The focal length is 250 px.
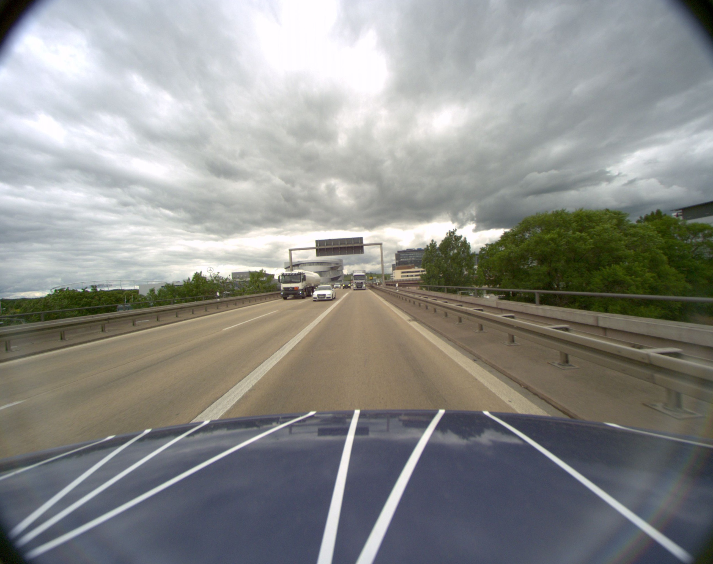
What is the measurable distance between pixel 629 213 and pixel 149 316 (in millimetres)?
59822

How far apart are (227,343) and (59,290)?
5074 cm

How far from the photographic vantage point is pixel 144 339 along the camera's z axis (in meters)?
9.12

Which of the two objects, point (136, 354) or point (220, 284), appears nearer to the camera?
point (136, 354)

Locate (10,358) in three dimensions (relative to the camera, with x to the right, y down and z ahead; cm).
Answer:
(-967, 206, 698)

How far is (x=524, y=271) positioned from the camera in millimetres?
41850

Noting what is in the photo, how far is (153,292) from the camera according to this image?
29.2 meters

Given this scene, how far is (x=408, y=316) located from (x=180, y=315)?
548 inches

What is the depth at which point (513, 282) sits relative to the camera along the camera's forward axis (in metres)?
42.2

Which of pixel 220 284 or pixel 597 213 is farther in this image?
pixel 597 213

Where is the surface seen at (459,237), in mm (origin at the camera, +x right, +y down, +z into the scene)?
(15218, -7035, 37585)

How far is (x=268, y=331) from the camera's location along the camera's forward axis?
30.6ft

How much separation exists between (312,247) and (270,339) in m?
34.7

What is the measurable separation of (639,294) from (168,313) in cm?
4887

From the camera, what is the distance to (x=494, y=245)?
55278 mm

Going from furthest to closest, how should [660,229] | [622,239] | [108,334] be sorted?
[660,229], [622,239], [108,334]

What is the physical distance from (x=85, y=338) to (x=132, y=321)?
1480mm

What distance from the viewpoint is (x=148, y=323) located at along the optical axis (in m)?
12.6

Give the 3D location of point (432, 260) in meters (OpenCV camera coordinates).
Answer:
(11.51, -3.77, 38.81)

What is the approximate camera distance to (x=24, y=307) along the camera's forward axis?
110ft

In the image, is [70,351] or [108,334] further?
[108,334]

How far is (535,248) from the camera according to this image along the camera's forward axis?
3789cm

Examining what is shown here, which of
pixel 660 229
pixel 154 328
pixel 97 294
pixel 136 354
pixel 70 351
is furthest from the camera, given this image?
pixel 660 229
